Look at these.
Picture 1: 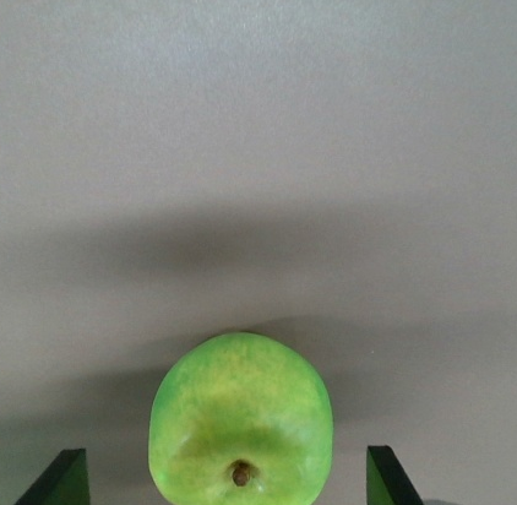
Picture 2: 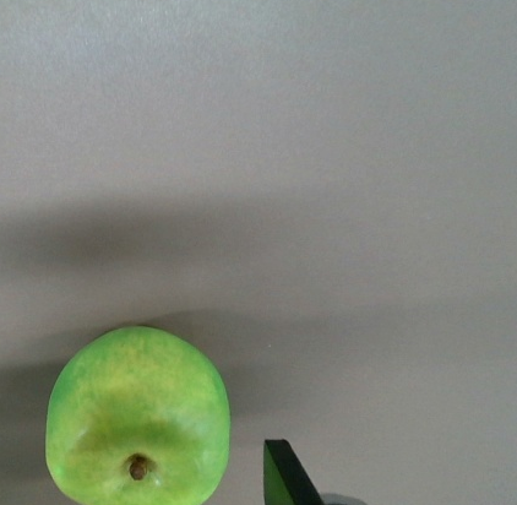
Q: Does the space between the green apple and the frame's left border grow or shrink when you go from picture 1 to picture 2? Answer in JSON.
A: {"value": "shrink"}
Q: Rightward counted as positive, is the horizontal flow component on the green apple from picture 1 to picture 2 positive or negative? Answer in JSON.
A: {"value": "negative"}
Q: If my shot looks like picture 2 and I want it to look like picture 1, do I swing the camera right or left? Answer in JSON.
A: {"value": "left"}
